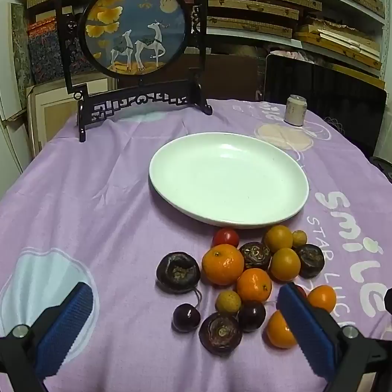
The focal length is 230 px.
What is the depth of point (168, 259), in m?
0.23
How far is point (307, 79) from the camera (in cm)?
101.6
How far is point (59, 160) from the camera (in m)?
0.44
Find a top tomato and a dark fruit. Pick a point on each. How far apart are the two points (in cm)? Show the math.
Top tomato: pixel (225, 237), depth ≈ 25.9 cm
Dark fruit: pixel (178, 272), depth ≈ 22.7 cm
Offset in the image plane ≈ 6.3 cm
Depth offset = 25.9 - 22.7 = 3.2 cm
Total distance = sqrt(offset in the image plane^2 + depth offset^2) = sqrt(6.3^2 + 3.2^2) = 7.1 cm
